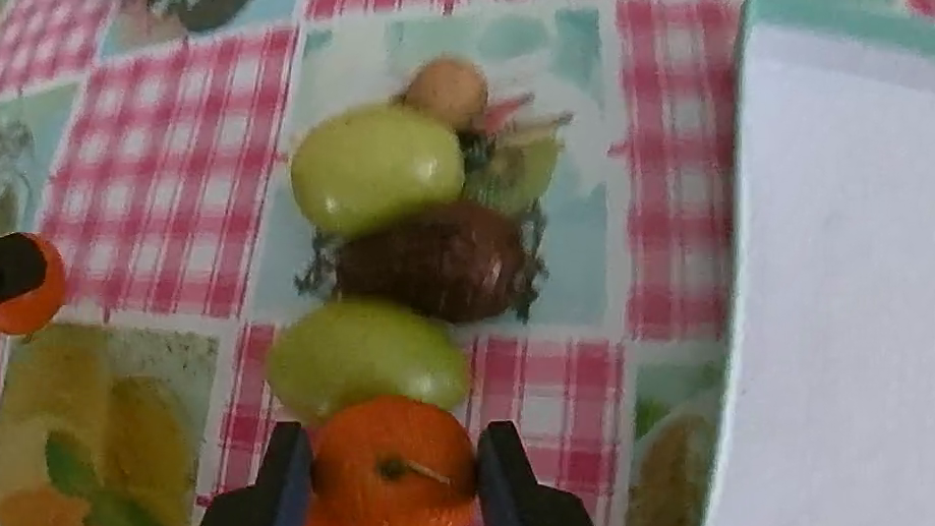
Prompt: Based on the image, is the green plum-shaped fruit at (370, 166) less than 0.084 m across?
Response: Yep.

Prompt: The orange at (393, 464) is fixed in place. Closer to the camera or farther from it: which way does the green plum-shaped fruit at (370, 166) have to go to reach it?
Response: Closer.

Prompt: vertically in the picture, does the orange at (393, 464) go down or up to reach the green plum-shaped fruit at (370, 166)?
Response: Up.

